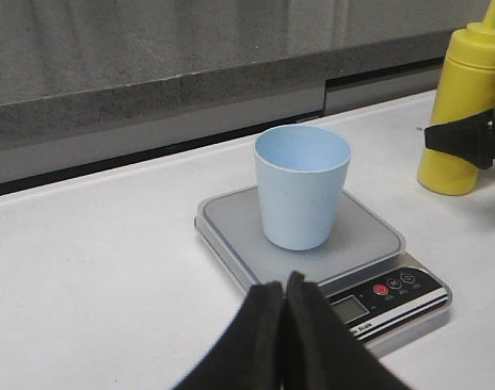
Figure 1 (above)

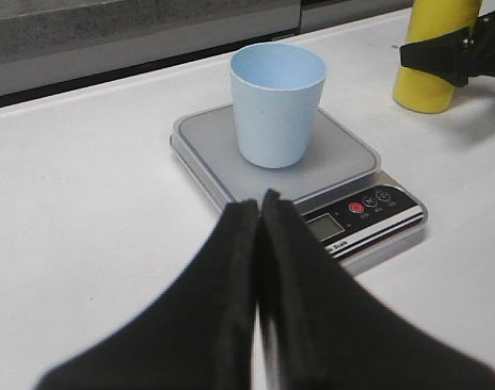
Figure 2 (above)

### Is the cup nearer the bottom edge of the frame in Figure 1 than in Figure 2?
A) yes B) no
A

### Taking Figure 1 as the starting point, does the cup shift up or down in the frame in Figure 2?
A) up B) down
A

